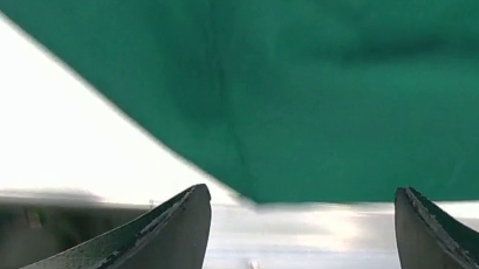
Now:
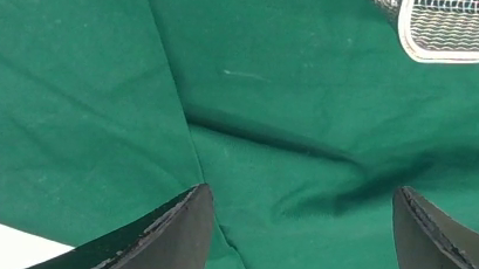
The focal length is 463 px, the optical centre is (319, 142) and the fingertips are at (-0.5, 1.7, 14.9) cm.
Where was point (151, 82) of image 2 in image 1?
out of view
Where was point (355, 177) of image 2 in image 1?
[362, 42]
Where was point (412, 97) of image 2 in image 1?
out of view
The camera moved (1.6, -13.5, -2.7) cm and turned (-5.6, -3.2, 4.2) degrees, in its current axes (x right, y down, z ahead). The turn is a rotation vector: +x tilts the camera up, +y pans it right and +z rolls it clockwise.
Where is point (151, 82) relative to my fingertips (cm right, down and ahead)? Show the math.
Same point in image 1: out of view, so can't triangulate
Depth by eye ≈ 25.9 cm
Right of the camera = (x − centre x) × depth ÷ focal length = (151 − 319) × 25.9 ÷ 463 = -9.4 cm
Down from the camera = (y − centre y) × depth ÷ focal length = (82 − 142) × 25.9 ÷ 463 = -3.4 cm
Offset = (right, down, depth) − fingertips = (-9.4, -3.4, 25.9) − (-0.5, 1.7, 14.9) = (-8.9, -5.1, 11.0) cm
Is that point where the fingertips would close? no
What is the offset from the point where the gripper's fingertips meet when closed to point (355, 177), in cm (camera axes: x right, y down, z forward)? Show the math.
Same point in image 1: (362, 42)
Lens distortion: small
Corrected for the turn = (362, 42) rotated by (5.6, 3.2, -4.2) degrees = (380, -11)
Shift in y = -11 − 177 = -188 px
Pixels from centre = -11 − 142 = -153 px
Depth = (focal length × move down − pixels from centre × move ahead) ÷ shift = (463 × (-13.5) − (-153) × (-2.7)) ÷ (-188) = (-6250.5 − 413.1) ÷ (-188) = -6663.6 ÷ (-188) = 35.4 cm
Right of the camera = (x − centre x) × depth ÷ focal length = (355 − 319) × 35.4 ÷ 463 = 2.8 cm
Down from the camera = (y − centre y) × depth ÷ focal length = (177 − 142) × 35.4 ÷ 463 = 2.7 cm
Offset = (right, down, depth) − fingertips = (2.8, 2.7, 35.4) − (-0.5, 1.7, 14.9) = (3.3, 1.0, 20.5) cm
Is that point where the fingertips would close? no
